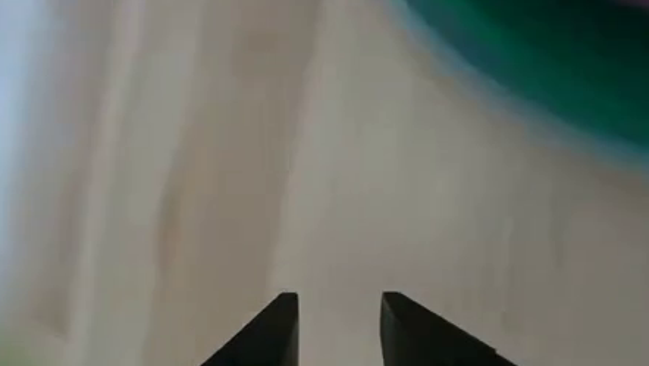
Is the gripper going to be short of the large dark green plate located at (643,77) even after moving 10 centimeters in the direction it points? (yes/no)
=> No.
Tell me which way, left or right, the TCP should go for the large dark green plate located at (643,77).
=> right
